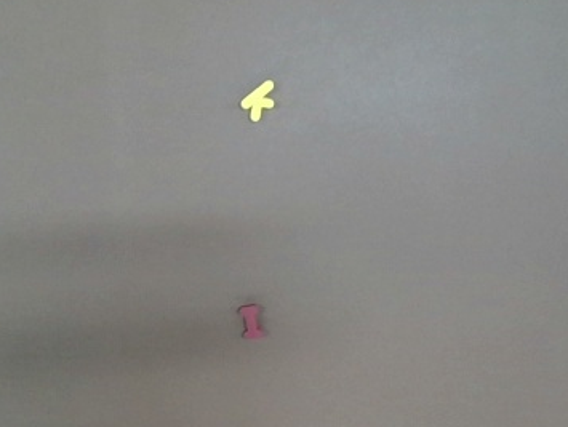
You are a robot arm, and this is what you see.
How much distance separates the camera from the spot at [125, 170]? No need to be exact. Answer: 22 inches
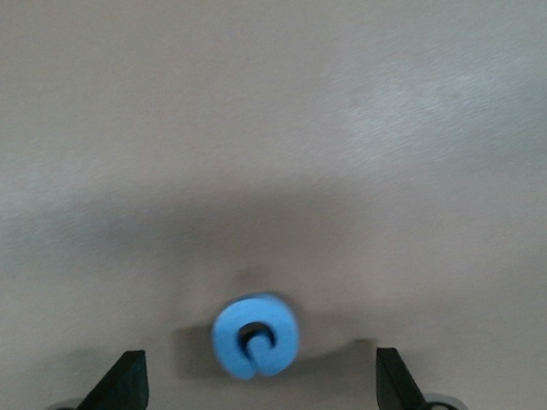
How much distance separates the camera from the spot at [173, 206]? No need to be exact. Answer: 6 inches
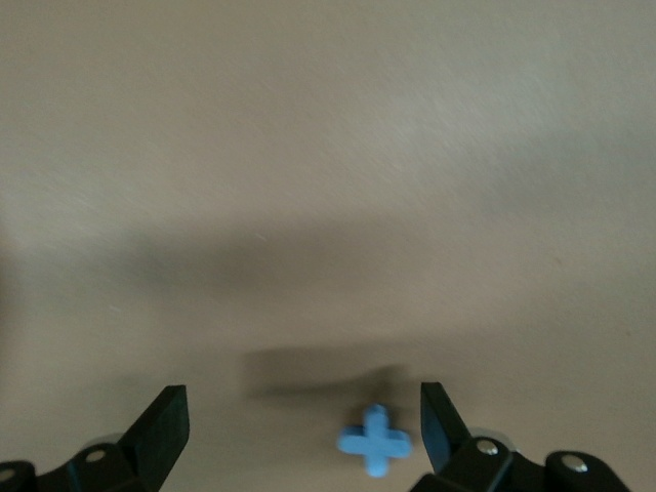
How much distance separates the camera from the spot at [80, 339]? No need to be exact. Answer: 7 inches
